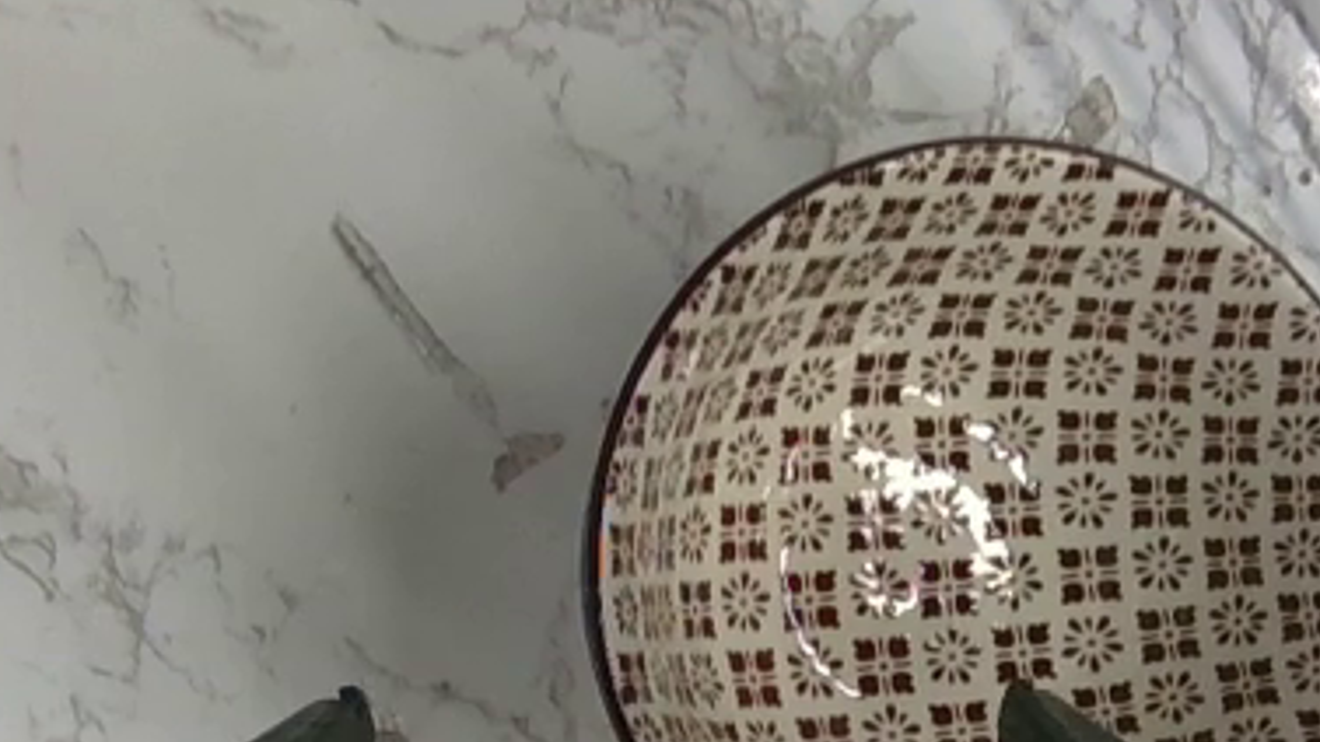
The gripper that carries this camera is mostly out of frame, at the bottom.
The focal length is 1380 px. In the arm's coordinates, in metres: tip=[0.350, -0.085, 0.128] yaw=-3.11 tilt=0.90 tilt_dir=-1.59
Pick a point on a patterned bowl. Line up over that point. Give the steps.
Patterned bowl: pixel (992, 418)
Where the gripper would land: (669, 701)
Gap right in the image: about 0.056 m
Gap up in the image: about 0.043 m
Image right, in the arm's axes = (cos(yaw), sin(yaw)) = (cos(-3.11), sin(-3.11)) = (-1.000, -0.032)
Image up, in the arm's axes = (-sin(yaw), cos(yaw)) = (0.032, -1.000)
Move = gap right * image right + gap up * image up = 0.056 * (-1.000, -0.032) + 0.043 * (0.032, -1.000) = (-0.055, -0.045) m
Target = tip + move = (0.350, -0.085) + (-0.055, -0.045) = (0.295, -0.130) m
Distance to move = sqrt((-0.055)^2 + (-0.045)^2) = 0.071 m
Lined up before moving (within 0.02 m)? 0.071 >= 0.02, so no
